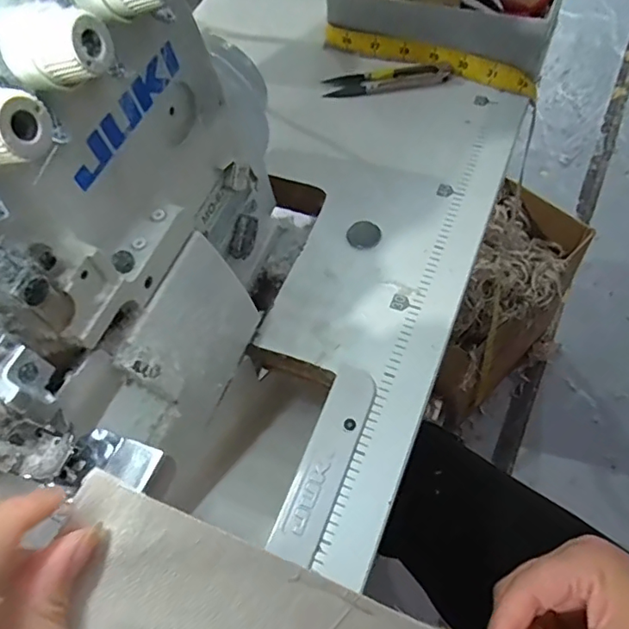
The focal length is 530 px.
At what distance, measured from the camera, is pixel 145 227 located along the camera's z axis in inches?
9.67

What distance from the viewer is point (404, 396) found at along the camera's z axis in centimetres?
30.6

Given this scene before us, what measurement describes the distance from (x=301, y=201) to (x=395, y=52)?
15.6 cm

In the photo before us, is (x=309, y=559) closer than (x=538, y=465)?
Yes

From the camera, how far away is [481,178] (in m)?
0.371

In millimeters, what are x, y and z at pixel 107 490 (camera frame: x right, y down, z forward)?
(-75, 64, 195)

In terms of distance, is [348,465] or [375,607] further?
[348,465]

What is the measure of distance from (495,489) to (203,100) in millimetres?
406

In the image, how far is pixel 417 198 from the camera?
14.86 inches

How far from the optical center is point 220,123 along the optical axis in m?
0.286

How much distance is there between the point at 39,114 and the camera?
13.8 cm

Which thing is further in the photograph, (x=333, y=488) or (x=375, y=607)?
(x=333, y=488)

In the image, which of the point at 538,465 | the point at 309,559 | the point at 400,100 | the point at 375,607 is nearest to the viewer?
the point at 375,607

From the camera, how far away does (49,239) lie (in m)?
0.203

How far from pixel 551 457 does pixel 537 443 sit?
36 millimetres

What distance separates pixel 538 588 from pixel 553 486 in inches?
32.16

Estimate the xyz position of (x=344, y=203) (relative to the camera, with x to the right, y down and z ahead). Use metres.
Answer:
(0.021, -0.078, 0.377)

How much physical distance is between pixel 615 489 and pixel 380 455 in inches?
34.87

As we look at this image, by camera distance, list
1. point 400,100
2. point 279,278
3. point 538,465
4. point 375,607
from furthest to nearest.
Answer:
point 538,465
point 400,100
point 279,278
point 375,607

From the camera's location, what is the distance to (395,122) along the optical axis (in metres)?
0.417

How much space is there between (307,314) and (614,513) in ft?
2.940

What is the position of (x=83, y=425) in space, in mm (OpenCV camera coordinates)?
(-99, 48, 230)

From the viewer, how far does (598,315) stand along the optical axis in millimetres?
1126
